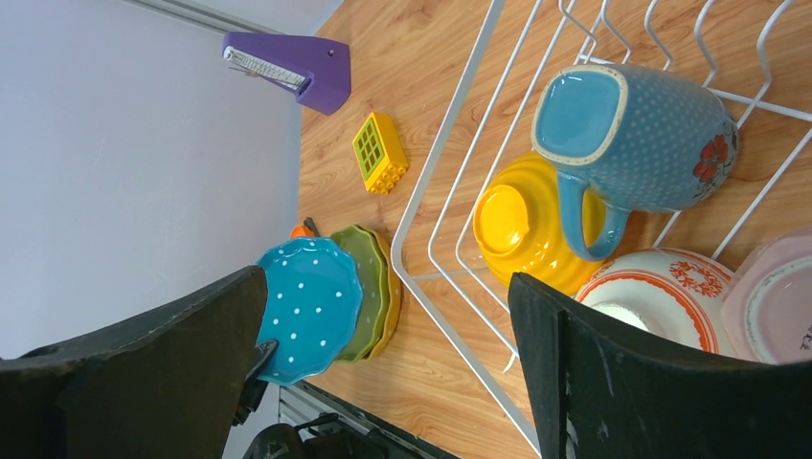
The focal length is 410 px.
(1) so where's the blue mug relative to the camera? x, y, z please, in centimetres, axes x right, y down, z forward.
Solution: (11.0, -4.4, 19.2)
